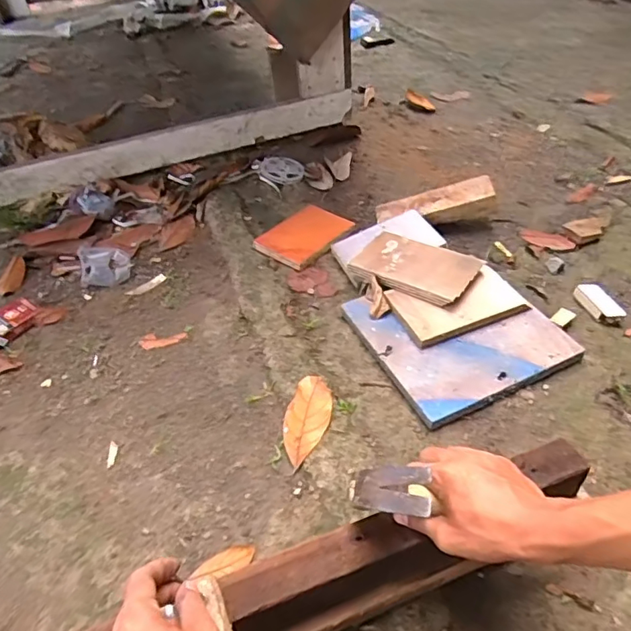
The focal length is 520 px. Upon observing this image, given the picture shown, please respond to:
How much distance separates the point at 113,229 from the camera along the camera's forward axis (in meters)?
1.077

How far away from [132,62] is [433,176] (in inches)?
47.83

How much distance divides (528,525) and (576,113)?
1.199 metres

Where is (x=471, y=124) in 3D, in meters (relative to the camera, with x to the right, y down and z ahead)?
(0.388, -0.475, 1.296)

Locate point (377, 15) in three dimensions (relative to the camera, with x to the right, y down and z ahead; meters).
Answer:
(0.228, -1.101, 1.916)

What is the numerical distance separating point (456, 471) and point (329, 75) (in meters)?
1.006

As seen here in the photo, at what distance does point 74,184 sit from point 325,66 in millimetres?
614

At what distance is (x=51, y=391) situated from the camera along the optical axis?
795mm

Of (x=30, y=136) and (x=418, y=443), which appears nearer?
(x=418, y=443)

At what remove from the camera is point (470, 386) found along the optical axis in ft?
2.242

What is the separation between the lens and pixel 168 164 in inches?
47.09

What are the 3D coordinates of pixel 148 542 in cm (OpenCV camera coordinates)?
(-19.6, 26.6, 61.3)

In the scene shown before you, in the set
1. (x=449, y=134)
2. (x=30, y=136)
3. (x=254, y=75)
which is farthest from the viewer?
(x=254, y=75)

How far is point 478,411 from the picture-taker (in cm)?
68.1

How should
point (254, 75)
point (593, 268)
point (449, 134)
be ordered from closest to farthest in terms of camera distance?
point (593, 268) → point (449, 134) → point (254, 75)

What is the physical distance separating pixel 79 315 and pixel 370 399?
53.5cm

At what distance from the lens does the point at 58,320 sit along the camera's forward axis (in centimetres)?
90.1

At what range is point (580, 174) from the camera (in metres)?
1.094

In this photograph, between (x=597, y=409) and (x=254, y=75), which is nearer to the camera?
(x=597, y=409)

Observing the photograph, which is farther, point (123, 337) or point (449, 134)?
point (449, 134)

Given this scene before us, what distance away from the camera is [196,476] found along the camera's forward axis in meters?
0.669

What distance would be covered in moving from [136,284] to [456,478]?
2.349 ft

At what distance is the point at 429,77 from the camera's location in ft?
4.866
